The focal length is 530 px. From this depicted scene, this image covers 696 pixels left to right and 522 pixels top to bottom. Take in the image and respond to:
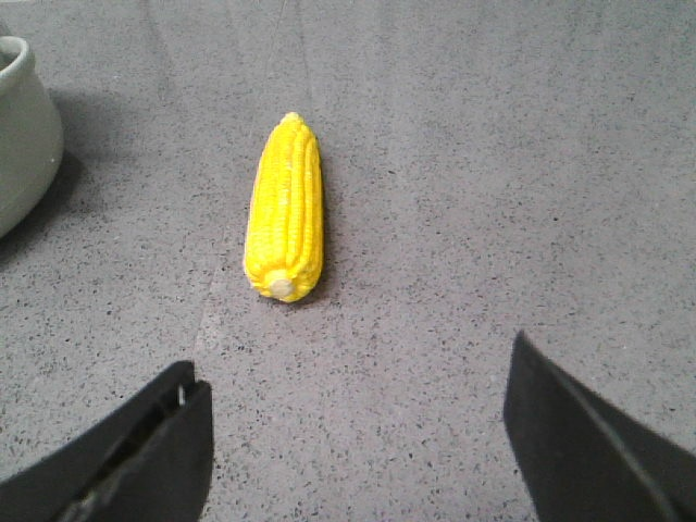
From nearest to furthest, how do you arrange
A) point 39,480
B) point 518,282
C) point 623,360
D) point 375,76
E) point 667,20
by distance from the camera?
point 39,480 < point 623,360 < point 518,282 < point 375,76 < point 667,20

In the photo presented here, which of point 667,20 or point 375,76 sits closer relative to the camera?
point 375,76

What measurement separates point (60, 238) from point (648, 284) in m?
0.406

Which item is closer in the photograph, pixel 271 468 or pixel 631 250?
pixel 271 468

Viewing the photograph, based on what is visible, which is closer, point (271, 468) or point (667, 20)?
point (271, 468)

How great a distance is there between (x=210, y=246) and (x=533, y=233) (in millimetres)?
229

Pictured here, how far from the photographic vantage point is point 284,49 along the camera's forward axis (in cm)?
57.4

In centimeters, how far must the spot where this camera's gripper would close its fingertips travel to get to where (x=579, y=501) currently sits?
4.7

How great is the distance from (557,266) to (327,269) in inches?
5.97

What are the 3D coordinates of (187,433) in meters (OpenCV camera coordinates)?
(-0.030, 0.035, 0.102)

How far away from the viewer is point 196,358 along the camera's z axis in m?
0.323

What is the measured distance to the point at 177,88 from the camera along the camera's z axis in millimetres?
531

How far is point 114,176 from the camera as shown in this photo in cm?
44.4

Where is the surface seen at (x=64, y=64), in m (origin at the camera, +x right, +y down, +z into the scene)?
(-0.298, -0.196, 0.576)

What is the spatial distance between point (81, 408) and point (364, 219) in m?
0.218

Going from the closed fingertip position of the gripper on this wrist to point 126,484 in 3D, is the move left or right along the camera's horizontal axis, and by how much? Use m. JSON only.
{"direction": "left", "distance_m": 0.035}

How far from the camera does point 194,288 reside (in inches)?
14.15

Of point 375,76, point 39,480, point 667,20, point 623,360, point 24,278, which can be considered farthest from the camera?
point 667,20

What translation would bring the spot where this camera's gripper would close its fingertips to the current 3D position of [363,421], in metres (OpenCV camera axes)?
(0.007, 0.061, 0.173)

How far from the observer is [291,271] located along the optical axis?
31.7 cm

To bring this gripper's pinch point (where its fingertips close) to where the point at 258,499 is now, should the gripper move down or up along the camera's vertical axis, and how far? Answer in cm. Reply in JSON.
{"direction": "down", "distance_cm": 9.2}

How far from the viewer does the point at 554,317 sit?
32.8 cm

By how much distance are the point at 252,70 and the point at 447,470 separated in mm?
429

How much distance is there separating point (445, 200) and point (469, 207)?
0.018 metres

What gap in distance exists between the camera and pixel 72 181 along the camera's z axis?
1.452 feet

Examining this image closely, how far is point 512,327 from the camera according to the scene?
0.324m

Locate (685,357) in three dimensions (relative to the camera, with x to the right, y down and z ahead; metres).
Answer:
(0.192, 0.061, 0.305)
